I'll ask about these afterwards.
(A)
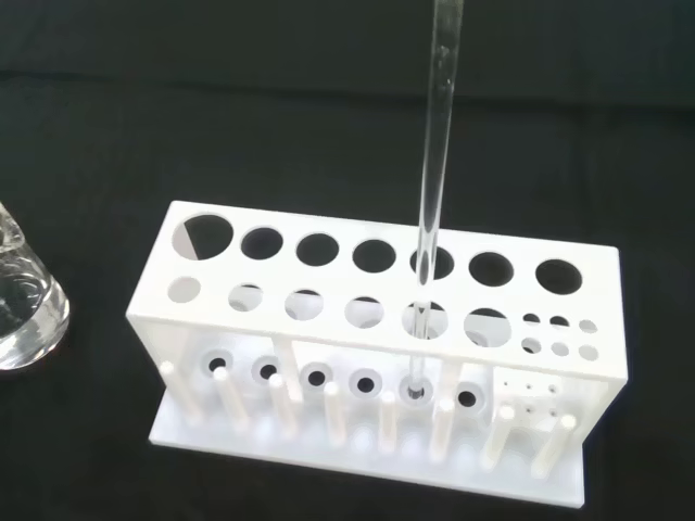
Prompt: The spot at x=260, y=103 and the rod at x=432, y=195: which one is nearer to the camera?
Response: The nearer one is the rod at x=432, y=195.

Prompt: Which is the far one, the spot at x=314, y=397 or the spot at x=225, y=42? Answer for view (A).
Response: That would be the spot at x=225, y=42.

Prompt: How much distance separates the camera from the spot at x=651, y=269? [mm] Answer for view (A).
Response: Estimated at 420 millimetres.

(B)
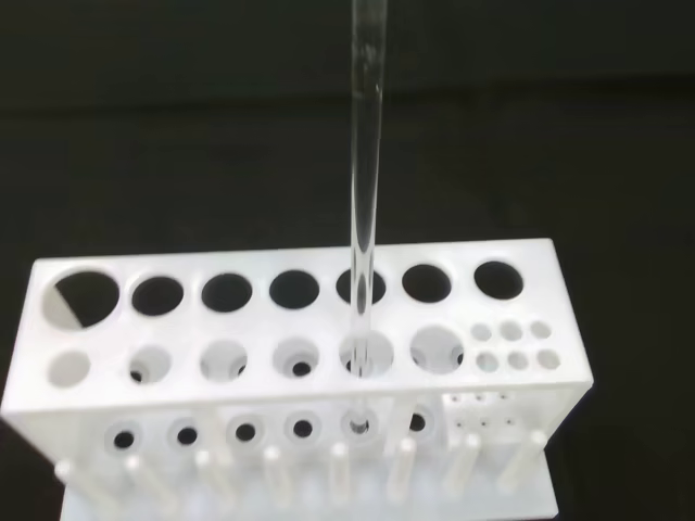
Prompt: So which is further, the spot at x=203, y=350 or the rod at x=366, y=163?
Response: The spot at x=203, y=350, by depth.

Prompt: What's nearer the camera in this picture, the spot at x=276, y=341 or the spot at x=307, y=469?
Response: That would be the spot at x=276, y=341.

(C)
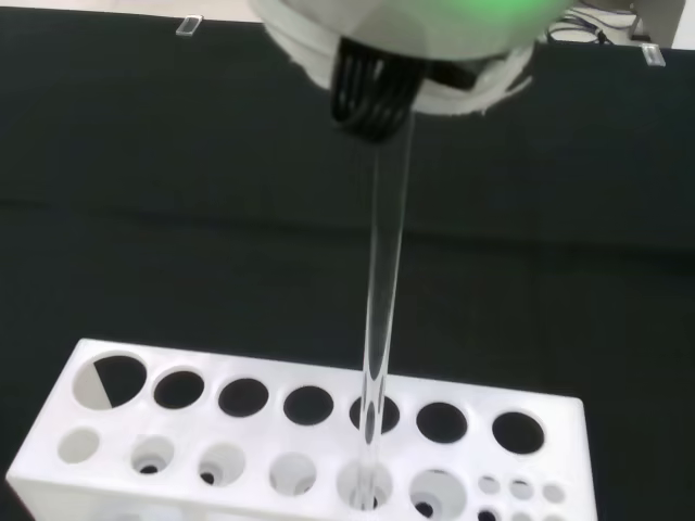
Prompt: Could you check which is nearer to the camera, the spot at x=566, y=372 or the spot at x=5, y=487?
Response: Closer: the spot at x=5, y=487

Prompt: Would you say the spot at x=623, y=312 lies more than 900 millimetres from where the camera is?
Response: No.

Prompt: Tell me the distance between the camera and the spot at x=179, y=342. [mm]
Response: Depth: 419 millimetres.

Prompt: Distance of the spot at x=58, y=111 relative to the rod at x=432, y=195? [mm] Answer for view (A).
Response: About 388 millimetres apart.

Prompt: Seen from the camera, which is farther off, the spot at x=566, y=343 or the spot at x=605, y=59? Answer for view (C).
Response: The spot at x=605, y=59, it's more distant.

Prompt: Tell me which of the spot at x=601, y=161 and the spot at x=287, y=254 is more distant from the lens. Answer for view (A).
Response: The spot at x=601, y=161 is further away.

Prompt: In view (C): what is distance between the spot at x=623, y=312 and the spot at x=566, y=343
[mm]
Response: Looks like 52 millimetres.

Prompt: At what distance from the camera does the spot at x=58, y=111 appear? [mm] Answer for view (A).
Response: Somewhere near 523 millimetres.

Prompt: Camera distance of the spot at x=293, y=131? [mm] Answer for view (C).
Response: I'd say 593 millimetres.

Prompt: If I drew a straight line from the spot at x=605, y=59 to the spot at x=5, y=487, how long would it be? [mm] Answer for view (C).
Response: roughly 655 millimetres

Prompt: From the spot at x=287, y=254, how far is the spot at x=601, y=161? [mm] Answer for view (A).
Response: I get 264 millimetres.

